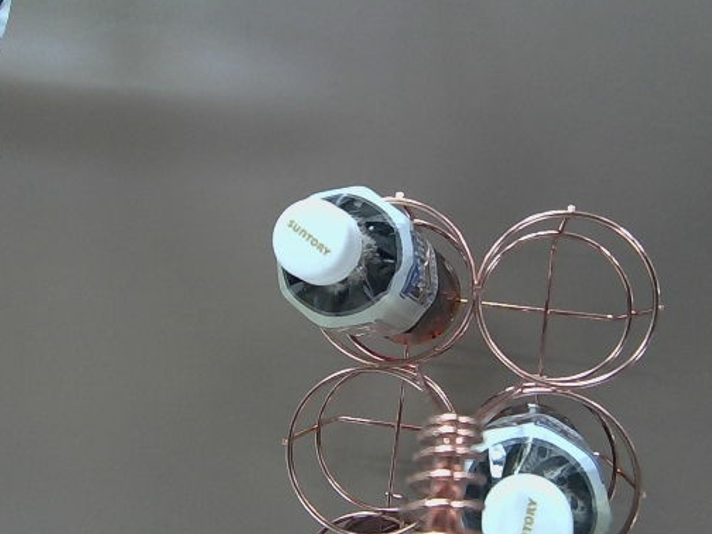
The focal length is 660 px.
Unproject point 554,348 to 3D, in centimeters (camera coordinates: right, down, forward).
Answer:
(14.4, 5.9, 47.2)

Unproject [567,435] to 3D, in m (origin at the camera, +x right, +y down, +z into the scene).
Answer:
(0.088, 0.070, 0.270)

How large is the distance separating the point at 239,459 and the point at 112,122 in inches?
11.08

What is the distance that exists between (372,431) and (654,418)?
0.663ft

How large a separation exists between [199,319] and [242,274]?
0.048 m

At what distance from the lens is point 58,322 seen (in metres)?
0.521

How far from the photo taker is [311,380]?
0.494 meters

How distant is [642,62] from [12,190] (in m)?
0.492

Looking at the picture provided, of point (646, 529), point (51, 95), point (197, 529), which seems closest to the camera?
point (646, 529)

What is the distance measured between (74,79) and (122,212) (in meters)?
0.114

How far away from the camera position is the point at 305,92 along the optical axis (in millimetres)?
506

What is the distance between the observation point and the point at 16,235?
0.529 metres

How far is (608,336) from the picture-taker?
0.467 metres

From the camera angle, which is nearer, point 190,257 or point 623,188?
point 623,188

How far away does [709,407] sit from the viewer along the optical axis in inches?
17.91

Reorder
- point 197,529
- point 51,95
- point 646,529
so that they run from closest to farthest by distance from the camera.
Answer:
point 646,529 → point 197,529 → point 51,95

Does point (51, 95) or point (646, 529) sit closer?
point (646, 529)

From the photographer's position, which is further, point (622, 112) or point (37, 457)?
point (37, 457)

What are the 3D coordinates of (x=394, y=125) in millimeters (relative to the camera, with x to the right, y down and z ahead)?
(29, -106, 496)

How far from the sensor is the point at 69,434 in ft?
1.689

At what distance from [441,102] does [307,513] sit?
12.73 inches

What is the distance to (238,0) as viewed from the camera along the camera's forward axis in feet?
1.696

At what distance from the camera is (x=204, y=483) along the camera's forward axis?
0.499m
